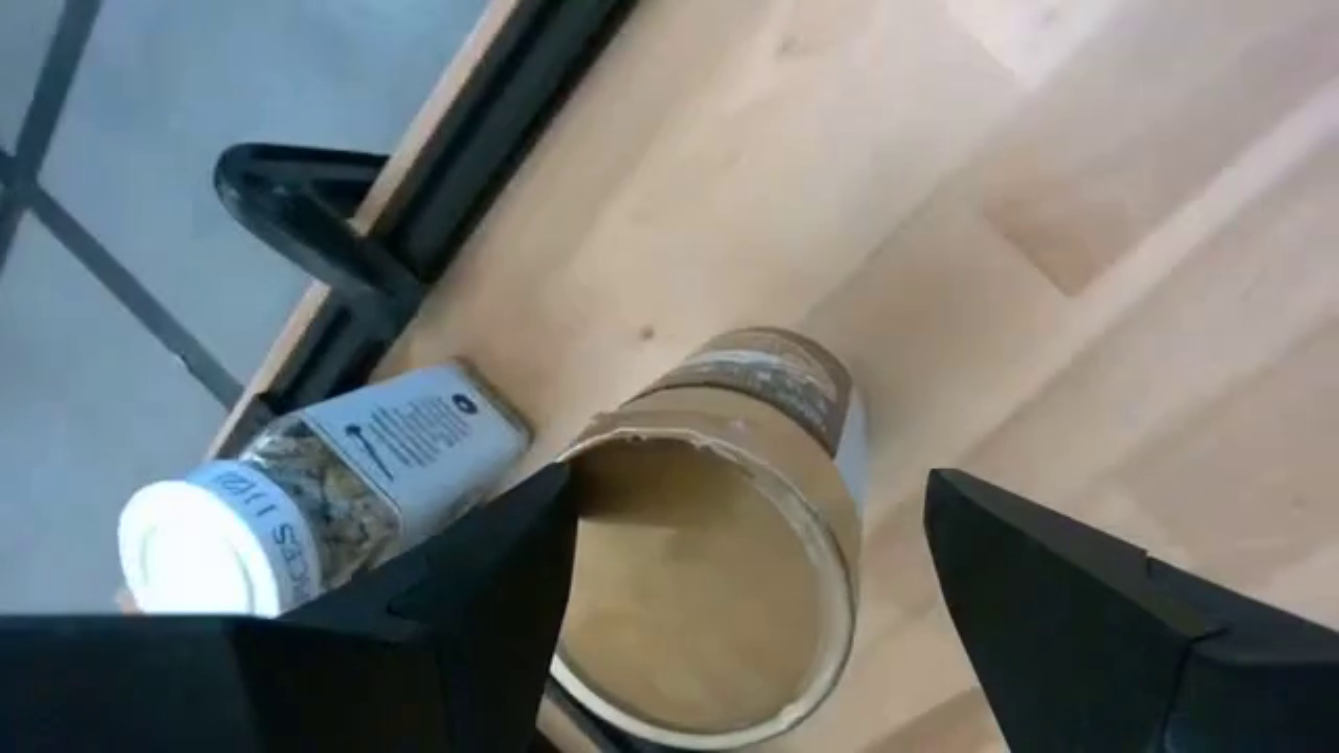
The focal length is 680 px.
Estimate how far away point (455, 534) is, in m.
0.079
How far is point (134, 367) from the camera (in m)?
1.474
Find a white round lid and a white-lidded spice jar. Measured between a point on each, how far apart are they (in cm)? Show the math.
White round lid: pixel (220, 557), depth ≈ 14.2 cm
White-lidded spice jar: pixel (254, 534), depth ≈ 14.1 cm
Gap in the image plane ≈ 0.9 cm
Depth gap = 14.2 - 14.1 = 0.1 cm
Straight-line distance = √(gap in the image plane² + depth gap²) = √(0.9² + 0.1²) = 0.9 cm
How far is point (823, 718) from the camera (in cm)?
23.3
